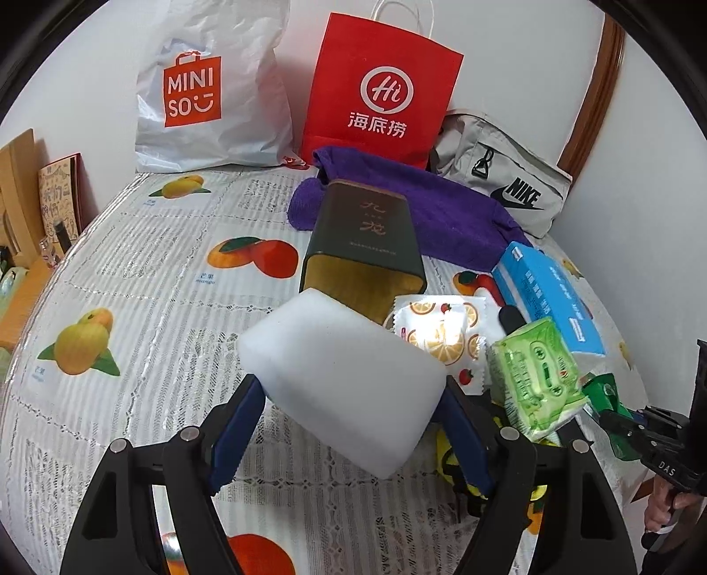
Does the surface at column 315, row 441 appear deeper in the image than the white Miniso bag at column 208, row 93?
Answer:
no
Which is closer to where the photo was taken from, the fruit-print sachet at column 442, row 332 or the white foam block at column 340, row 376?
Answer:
the white foam block
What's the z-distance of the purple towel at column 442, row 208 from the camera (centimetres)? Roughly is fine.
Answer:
40 cm
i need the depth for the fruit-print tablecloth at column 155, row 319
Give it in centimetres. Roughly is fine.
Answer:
16 cm
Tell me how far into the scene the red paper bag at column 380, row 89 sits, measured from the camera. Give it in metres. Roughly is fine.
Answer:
0.32 m
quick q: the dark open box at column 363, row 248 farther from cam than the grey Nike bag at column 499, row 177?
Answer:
no
